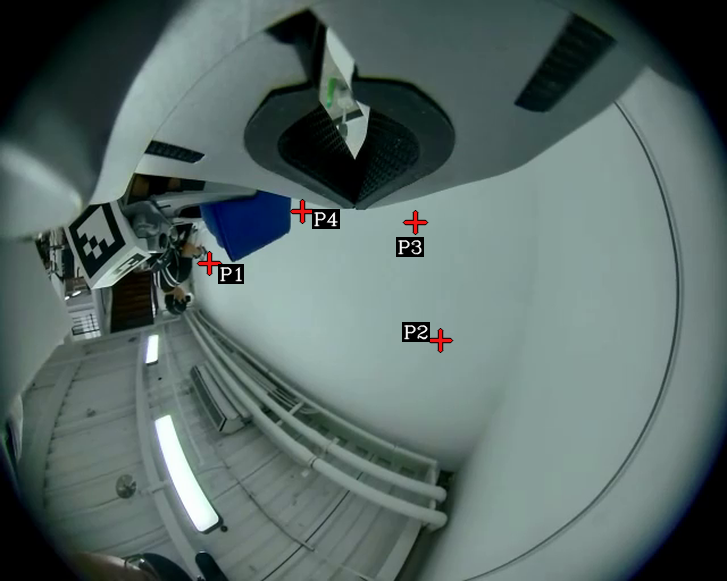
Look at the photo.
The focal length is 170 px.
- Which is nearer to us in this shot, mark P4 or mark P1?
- Mark P4.
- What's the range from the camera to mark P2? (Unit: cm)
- 98.1 cm.
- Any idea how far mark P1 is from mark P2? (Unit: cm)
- 377.8 cm.
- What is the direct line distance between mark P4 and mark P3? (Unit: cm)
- 94.0 cm.
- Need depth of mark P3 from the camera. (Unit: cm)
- 93.8 cm.
